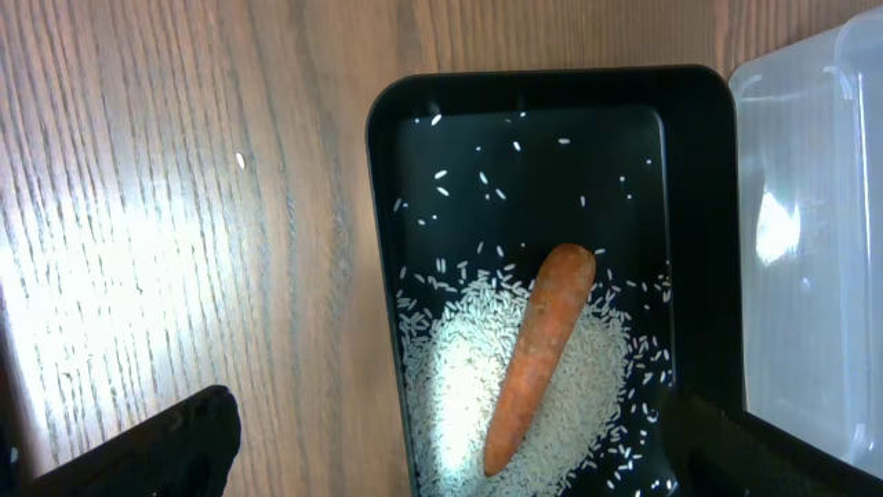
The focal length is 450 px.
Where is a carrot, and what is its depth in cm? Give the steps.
Position in the image: (566, 278)
Edges: (514, 353), (554, 369)
Size in the image = sqrt((554 - 514)^2 + (369 - 353)^2) = 43 px
Actual size ≈ 2.1 cm
Depth = focal length * actual size / size in the image = 450 * 2.1 / 43 = 22.0 cm
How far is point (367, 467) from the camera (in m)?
0.23
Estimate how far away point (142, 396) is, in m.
0.21
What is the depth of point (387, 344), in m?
0.23
